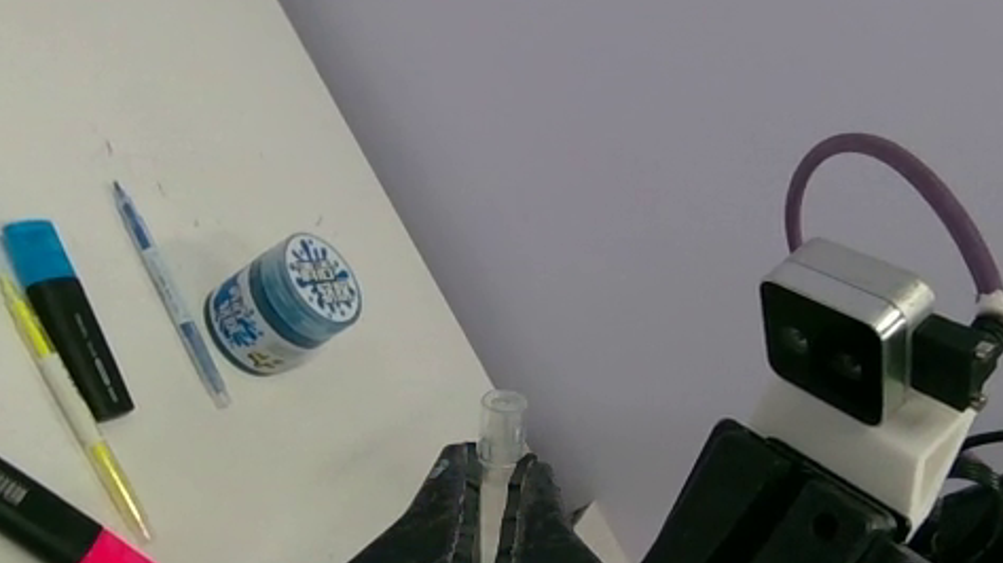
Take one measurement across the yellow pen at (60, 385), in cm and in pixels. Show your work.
True size ≈ 14.3 cm
Edges: (0, 277), (146, 538)
Size in the image = sqrt((146 - 0)^2 + (538 - 277)^2) = 299 px
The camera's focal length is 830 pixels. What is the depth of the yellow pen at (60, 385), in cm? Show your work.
Depth = focal length * true size / size in the image = 830 * 14.3 / 299 = 39.7 cm
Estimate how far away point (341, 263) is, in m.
0.52
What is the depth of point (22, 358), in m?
0.39
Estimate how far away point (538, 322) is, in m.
0.79
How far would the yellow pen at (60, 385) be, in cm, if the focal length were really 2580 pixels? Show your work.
Depth = focal length * true size / size in the image = 2580 * 14.3 / 299 = 123.4 cm
